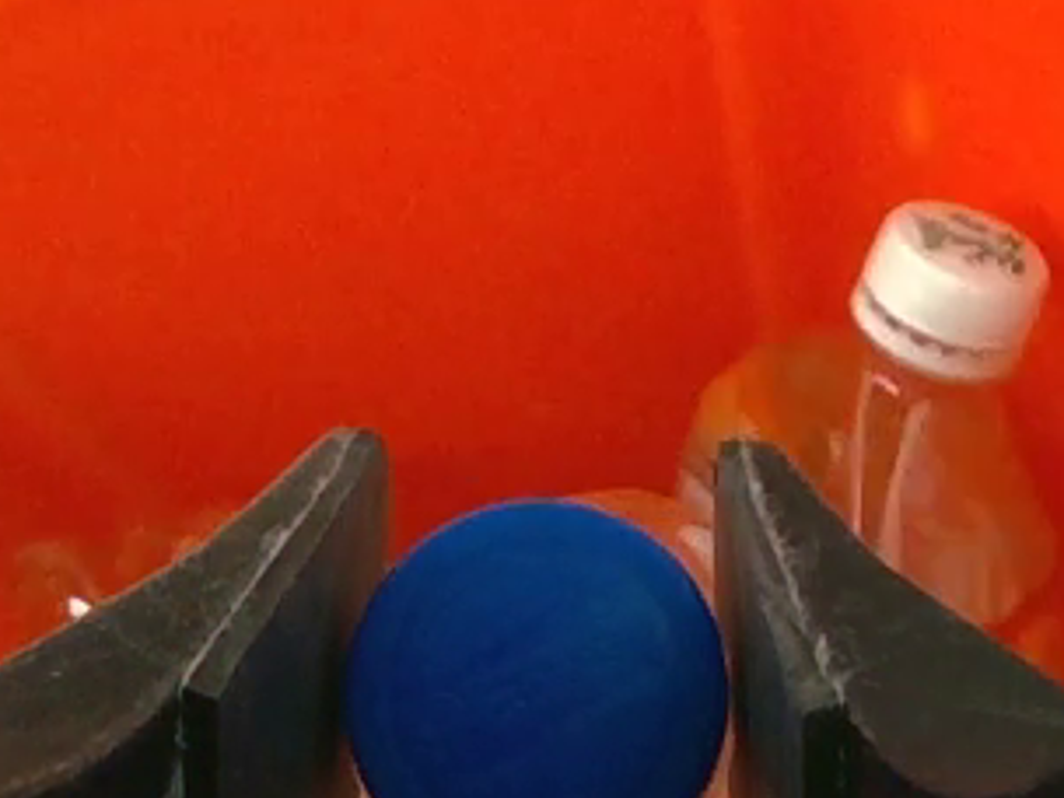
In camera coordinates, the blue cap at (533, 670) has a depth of one hundred eleven millimetres.
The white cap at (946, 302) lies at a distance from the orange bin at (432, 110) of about one hundred twelve millimetres.
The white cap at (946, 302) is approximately thirty-one millimetres in width.
